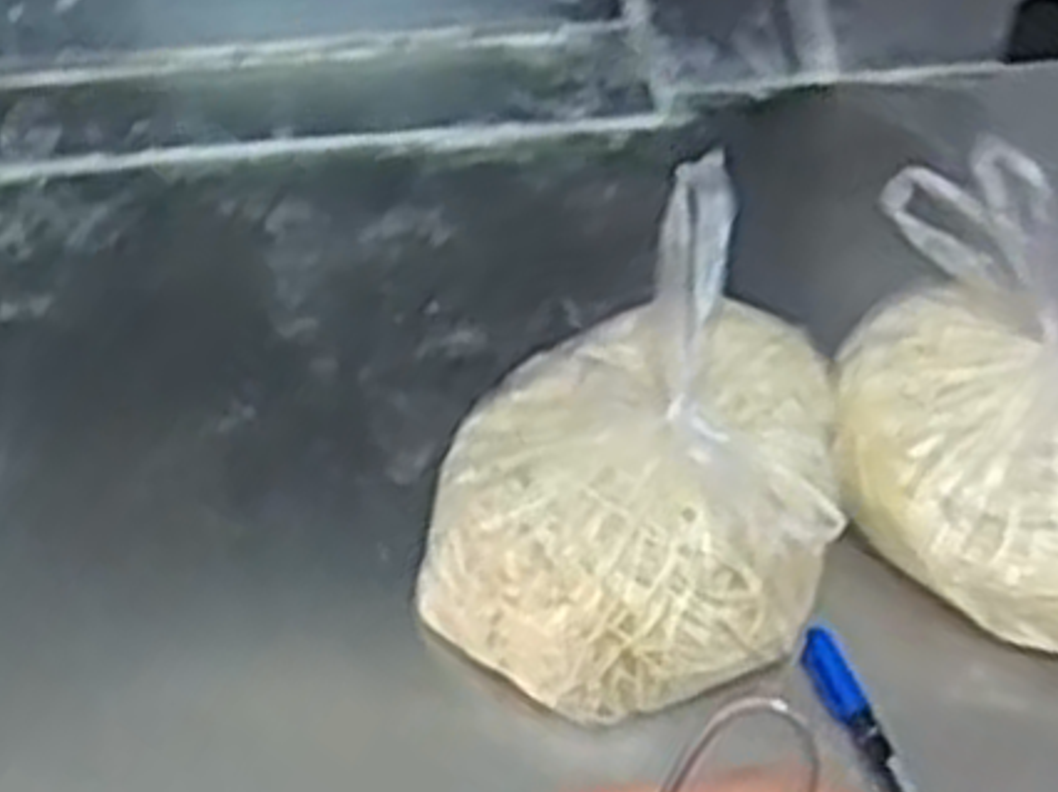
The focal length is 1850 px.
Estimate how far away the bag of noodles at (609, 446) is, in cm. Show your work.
Endpoints: (721, 154), (577, 723)
Real size: about 23.8 cm
Apparent size = sqrt((721 - 577)^2 + (723 - 154)^2) = 587 px
Distance from the camera = focal length * real size / apparent size = 1850 * 23.8 / 587 = 75.0 cm
